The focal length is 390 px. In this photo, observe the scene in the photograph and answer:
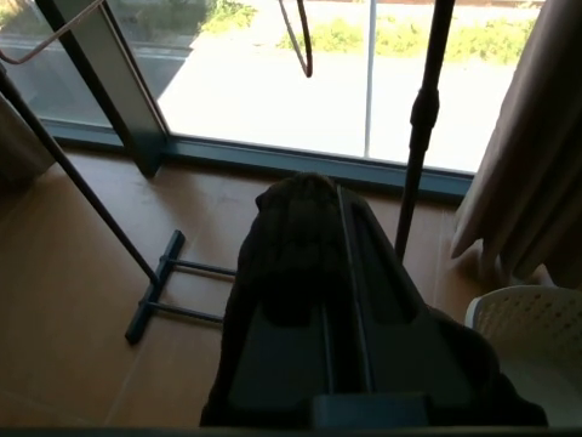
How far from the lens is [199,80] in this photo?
138.2 centimetres

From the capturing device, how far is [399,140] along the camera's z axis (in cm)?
131.4

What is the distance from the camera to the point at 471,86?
1.068 m

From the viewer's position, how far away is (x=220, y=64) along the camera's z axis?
1.297 metres

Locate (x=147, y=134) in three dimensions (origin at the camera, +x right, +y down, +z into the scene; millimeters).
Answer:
(-557, -327, 1518)

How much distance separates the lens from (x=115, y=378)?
1150mm

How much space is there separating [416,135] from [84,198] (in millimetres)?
1404

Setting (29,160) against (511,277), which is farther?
(29,160)

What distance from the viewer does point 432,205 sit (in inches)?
53.14

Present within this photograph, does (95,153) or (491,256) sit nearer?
(491,256)

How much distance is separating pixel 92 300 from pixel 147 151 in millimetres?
594

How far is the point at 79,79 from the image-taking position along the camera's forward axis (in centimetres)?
155.2

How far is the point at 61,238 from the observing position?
57.13 inches

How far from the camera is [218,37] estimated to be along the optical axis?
120.9 cm

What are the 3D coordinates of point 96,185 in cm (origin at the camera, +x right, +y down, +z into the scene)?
(-79.7, -13.7, 160.3)

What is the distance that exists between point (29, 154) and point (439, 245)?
5.265 feet

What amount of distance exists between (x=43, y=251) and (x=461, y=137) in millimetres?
1508

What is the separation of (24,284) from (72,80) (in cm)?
81.6

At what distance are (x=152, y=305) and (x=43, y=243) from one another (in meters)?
0.542

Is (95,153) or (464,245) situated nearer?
(464,245)

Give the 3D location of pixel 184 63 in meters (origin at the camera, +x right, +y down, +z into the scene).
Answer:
(-0.363, -0.531, 1.340)
